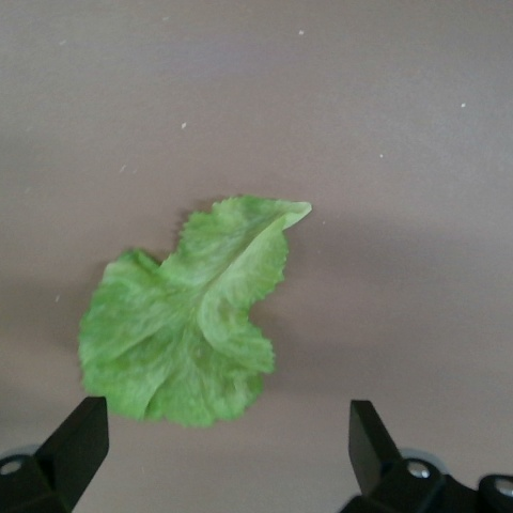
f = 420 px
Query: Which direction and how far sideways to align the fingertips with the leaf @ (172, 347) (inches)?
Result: left: 1.6 in
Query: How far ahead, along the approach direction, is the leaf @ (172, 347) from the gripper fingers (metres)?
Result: roughly 0.085 m
